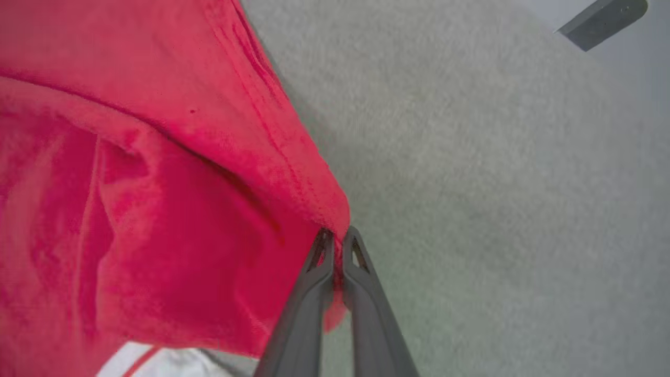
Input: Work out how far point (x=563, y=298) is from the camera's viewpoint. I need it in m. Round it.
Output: Roughly 0.16 m.
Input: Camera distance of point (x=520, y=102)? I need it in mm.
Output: The camera is 164 mm from point (x=520, y=102).
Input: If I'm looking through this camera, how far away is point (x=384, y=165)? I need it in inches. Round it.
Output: The camera is 6 in from point (x=384, y=165).
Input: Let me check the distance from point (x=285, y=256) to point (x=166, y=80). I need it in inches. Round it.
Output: About 4 in apart.
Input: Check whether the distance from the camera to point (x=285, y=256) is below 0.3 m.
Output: Yes.
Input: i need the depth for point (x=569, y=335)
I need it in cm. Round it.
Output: I'd say 16 cm.
